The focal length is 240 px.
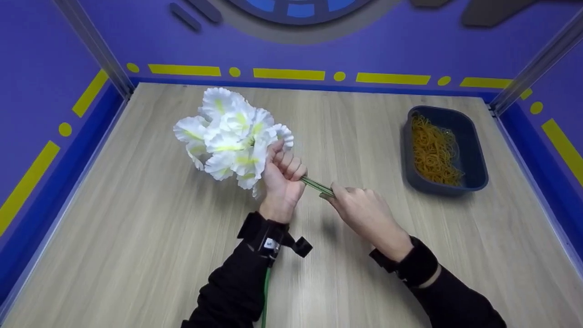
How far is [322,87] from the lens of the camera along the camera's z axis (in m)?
0.763

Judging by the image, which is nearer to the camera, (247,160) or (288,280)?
(247,160)

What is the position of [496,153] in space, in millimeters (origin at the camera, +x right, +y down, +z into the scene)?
(561, -16, 648)

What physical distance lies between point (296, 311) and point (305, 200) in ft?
0.737

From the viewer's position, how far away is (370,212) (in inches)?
15.78

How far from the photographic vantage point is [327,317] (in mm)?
446

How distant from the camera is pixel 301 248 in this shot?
1.321 ft

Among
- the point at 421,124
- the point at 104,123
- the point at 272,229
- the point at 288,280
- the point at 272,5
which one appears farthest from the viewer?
the point at 104,123

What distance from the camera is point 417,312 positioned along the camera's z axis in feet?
1.486

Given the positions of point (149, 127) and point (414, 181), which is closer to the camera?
point (414, 181)

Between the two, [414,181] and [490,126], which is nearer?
[414,181]

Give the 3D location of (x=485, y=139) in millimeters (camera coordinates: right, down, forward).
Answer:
(550, -55, 673)

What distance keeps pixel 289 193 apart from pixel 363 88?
50.1cm

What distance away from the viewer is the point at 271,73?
29.15 inches

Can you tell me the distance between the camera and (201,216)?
548 mm

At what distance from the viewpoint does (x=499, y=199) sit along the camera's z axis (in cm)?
57.6

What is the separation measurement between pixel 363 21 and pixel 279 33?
0.700 ft

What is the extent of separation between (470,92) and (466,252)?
20.00 inches

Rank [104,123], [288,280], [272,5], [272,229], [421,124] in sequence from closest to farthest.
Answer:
[272,229] < [288,280] < [272,5] < [421,124] < [104,123]

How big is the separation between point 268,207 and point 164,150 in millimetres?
389

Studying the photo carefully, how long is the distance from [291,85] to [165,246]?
0.564 meters

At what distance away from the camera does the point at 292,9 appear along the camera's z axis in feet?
1.923

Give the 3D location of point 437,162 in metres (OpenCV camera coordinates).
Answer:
(0.370, 0.008, 0.598)
